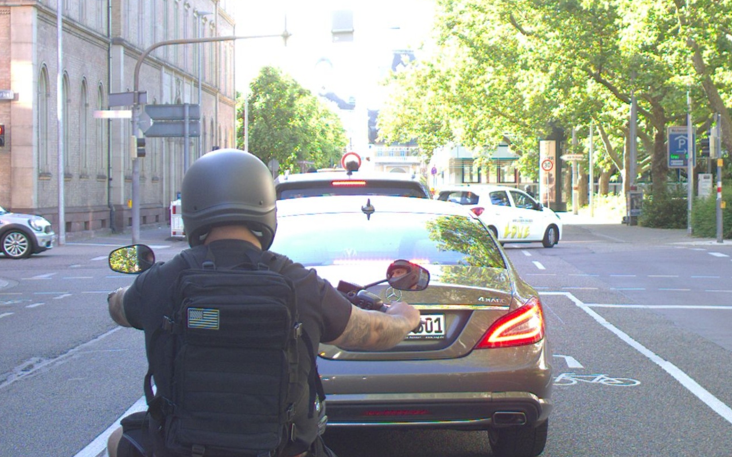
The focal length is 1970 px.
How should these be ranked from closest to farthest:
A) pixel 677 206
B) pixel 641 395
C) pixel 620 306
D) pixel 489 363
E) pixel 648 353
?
pixel 489 363, pixel 641 395, pixel 648 353, pixel 620 306, pixel 677 206

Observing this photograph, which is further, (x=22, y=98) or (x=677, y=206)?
(x=677, y=206)

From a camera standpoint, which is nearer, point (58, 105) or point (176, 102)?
point (58, 105)

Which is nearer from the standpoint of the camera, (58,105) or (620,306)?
(620,306)

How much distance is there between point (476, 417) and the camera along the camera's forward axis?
981 centimetres

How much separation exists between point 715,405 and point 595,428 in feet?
5.56

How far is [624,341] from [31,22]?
104 feet

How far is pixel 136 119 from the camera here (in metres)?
60.9

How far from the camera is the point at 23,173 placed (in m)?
48.7

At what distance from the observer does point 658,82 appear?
68.7 metres

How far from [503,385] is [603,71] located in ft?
211

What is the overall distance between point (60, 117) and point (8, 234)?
36.8 ft

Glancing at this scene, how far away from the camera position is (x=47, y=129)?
4851 cm

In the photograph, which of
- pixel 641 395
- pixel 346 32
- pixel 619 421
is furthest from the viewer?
pixel 346 32

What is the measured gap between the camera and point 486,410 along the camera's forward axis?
31.6 ft

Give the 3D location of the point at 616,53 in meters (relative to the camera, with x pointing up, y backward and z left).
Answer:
(6.19, -69.44, -8.88)

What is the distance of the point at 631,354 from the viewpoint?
57.7 feet

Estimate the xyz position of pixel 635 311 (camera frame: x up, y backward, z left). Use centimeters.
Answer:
(-100, -2362, -325)

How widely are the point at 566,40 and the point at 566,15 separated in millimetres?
930

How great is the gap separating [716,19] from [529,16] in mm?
18401

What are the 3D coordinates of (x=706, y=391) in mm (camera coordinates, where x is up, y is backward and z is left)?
(-1199, -14497, -2519)

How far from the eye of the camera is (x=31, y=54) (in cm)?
4848

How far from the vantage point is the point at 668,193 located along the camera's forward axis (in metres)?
72.0
